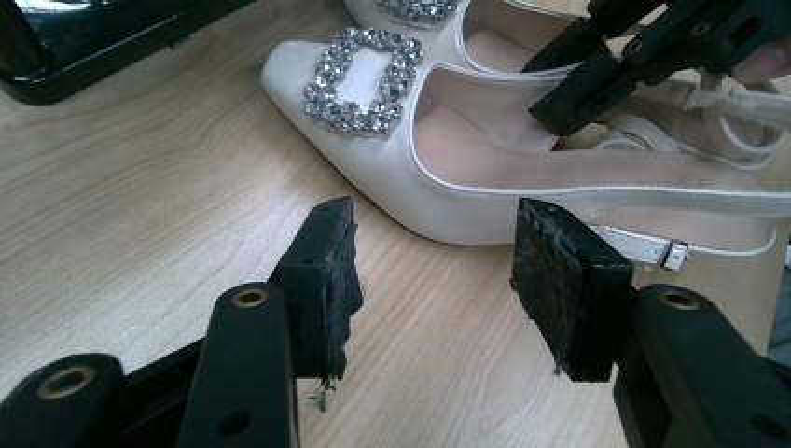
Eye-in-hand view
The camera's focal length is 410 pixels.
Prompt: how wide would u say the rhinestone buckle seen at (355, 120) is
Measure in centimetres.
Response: About 3.9 cm.

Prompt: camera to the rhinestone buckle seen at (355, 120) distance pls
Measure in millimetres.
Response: That's 163 mm.

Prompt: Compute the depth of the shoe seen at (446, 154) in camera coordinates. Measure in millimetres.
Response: About 208 mm.

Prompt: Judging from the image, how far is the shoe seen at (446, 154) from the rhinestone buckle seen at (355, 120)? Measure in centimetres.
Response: I get 6.2 cm.

